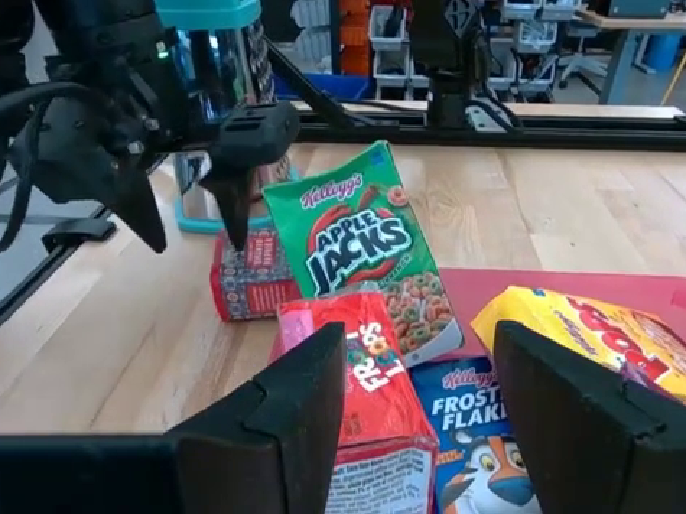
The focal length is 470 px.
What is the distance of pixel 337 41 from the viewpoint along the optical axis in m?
2.425

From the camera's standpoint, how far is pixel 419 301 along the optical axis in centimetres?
24.7

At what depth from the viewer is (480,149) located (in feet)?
1.962

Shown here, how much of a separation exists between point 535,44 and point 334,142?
1.694 metres

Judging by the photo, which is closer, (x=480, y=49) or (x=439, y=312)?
(x=439, y=312)

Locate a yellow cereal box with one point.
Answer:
(618, 344)

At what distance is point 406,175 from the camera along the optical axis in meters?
0.540

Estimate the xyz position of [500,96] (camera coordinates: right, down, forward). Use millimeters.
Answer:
(710, -724, 2061)

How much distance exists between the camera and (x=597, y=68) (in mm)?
3292

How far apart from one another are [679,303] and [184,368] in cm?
32.0

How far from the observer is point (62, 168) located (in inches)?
9.24

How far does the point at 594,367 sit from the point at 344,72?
8.631ft

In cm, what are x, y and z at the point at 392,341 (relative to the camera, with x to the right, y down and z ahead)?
(1.8, 3.0, 16.5)

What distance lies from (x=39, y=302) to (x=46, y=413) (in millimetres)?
121

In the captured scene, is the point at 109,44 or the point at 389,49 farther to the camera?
the point at 389,49

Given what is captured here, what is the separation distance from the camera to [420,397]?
0.244m

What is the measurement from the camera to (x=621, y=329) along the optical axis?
0.777 feet

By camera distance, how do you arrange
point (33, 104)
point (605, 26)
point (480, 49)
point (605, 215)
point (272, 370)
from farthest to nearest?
point (605, 26) → point (480, 49) → point (605, 215) → point (33, 104) → point (272, 370)
